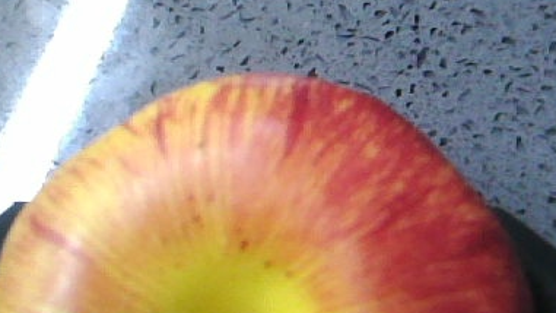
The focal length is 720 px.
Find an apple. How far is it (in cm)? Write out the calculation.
Pixel: (261, 268)
Edges: (0, 263), (517, 263)
Size in pixels = 517 − 0 = 517 px
Actual size ≈ 6.4 cm
Distance = focal length × actual size / size in pixels = 720 × 6.4 / 517 = 8.9 cm
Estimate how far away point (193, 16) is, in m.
0.157
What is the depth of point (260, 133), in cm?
8.4
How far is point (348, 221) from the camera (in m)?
0.080
